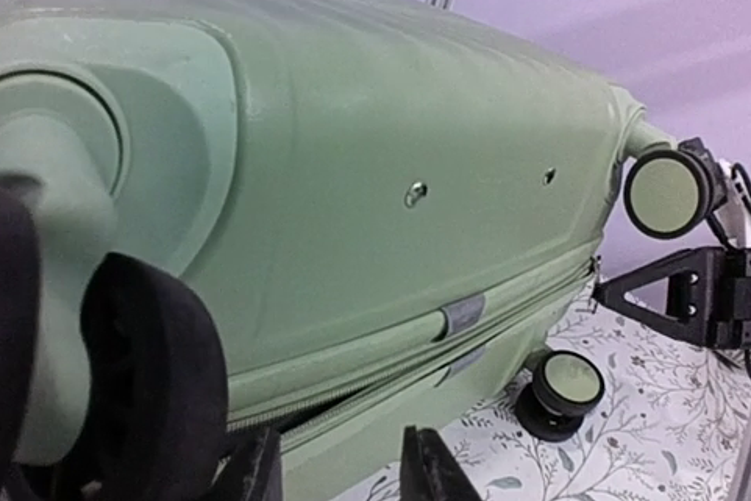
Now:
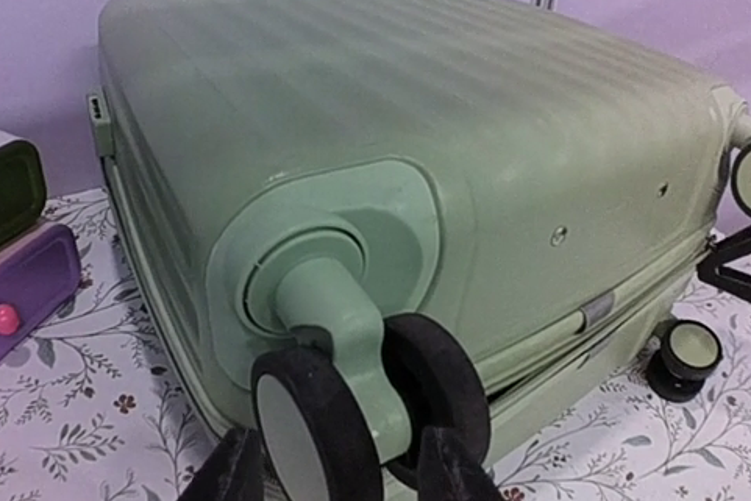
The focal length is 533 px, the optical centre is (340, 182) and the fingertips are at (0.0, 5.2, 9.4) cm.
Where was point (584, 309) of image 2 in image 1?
[446, 310]
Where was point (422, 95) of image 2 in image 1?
[256, 4]
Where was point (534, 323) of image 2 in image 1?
[380, 317]
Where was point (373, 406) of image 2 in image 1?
[48, 343]
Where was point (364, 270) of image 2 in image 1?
[120, 173]
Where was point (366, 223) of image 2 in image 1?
[130, 93]
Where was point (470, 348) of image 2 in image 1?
[283, 333]
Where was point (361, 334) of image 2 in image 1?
[75, 214]
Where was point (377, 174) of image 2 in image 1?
[160, 33]
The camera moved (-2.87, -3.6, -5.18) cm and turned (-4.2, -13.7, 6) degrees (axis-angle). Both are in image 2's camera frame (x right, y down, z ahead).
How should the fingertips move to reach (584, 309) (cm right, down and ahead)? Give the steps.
In image 1: (446, 310)
Lens distortion: too large to triangulate
Depth by eye ≈ 25.7 cm
Right of the camera ≈ 13.0 cm
Down from the camera ≈ 6.8 cm
Offset = (right, down, depth) - fingertips = (13.0, 6.8, 25.7) - (0.0, 5.2, 9.4) = (13.0, 1.6, 16.3) cm
Between the fingers? no
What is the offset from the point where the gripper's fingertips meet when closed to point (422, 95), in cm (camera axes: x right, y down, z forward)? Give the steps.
In image 1: (256, 4)
Lens distortion: small
With the camera's turn undone = (256, 4) rotated by (4.2, 13.7, -6) degrees = (363, -35)
Shift in y = -35 - 95 = -130 px
Pixels from centre = -35 - 182 = -217 px
Depth = (focal length × move down - pixels from centre × move ahead) / shift = (533 × (-3.6) - (-217) × (-5.18)) / (-130) = (-1918.8 - 1124.06) / (-130) = -3042.86 / (-130) = 23.4 cm
Right of the camera = (x - centre x) × depth / focal length = (422 - 340) × 23.4 / 533 = 3.6 cm
Down from the camera = (y - centre y) × depth / focal length = (95 - 182) × 23.4 / 533 = -3.8 cm
Offset = (right, down, depth) - fingertips = (3.6, -3.8, 23.4) - (0.0, 5.2, 9.4) = (3.6, -9.0, 14.0) cm
Between the fingers? no
